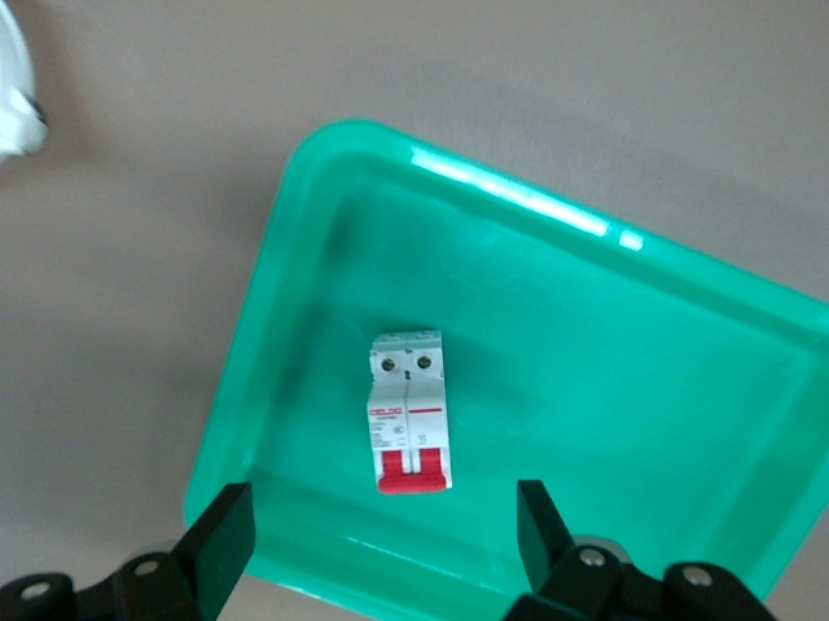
> Suppose two grippers wait at opposite side edges of the image. Which one, right or left, has the longer reach to the green tray at (622, 390)? Return JSON.
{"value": "left"}
> If the camera pans left, will the green tray at (622, 390) drift toward the middle of the frame? Return JSON.
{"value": "no"}
